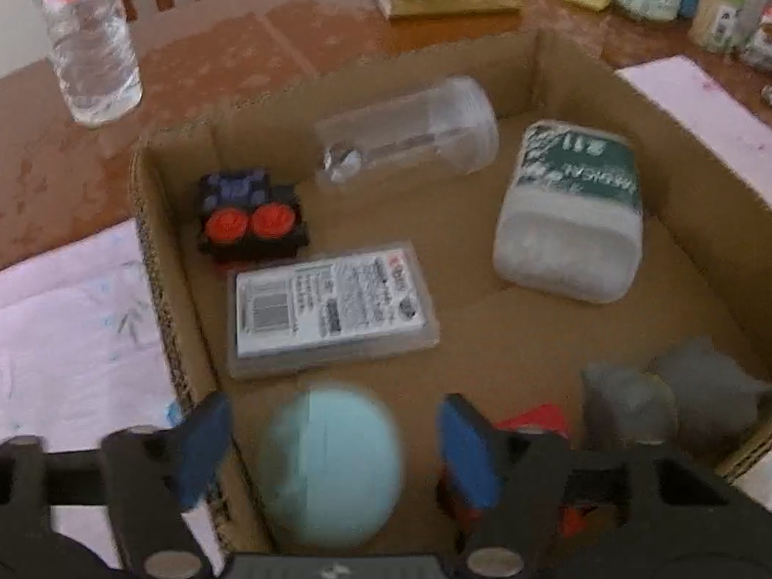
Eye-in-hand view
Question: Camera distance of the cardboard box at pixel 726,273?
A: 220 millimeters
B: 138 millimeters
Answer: A: 220 millimeters

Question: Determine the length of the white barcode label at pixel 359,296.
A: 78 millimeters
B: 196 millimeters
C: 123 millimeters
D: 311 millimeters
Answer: A: 78 millimeters

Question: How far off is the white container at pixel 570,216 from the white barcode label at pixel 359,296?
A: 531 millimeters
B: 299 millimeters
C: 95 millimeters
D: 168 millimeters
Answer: C: 95 millimeters

